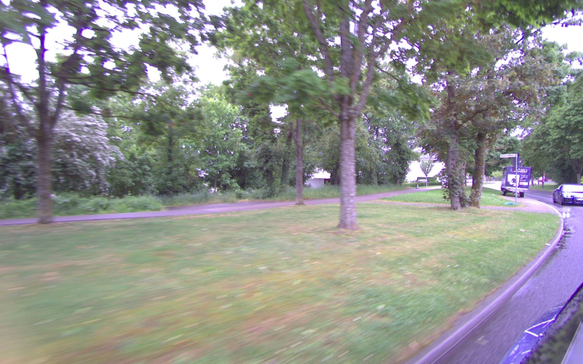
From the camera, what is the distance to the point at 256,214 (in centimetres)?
1069

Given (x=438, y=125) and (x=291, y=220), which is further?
(x=438, y=125)

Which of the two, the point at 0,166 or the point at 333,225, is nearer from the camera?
the point at 333,225

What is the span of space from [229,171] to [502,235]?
33.4 metres

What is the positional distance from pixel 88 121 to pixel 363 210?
575 inches

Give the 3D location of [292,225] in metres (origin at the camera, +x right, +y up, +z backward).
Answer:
(0.02, -1.04, -7.61)

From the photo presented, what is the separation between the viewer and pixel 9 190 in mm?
13798

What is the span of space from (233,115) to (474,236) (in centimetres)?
2822

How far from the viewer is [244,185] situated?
40264 millimetres

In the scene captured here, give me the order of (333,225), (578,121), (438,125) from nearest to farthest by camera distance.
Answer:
(333,225) → (438,125) → (578,121)

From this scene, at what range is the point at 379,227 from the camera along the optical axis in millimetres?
7731

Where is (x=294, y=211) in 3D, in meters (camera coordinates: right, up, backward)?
(0.13, -1.10, -11.82)

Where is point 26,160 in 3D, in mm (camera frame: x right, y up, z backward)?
(-12341, 983, -14152)

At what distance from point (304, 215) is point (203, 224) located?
153 inches

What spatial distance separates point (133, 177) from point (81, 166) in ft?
39.8

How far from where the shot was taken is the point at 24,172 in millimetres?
14994

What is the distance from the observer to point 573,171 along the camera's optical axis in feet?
161

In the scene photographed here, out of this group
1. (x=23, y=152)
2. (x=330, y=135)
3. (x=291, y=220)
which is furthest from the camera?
(x=330, y=135)

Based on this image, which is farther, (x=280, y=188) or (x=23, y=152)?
(x=280, y=188)

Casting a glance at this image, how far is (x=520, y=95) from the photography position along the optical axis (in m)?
11.8

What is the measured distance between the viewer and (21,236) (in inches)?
233

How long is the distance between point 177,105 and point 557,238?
38.1 feet

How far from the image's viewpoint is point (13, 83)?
23.9 feet
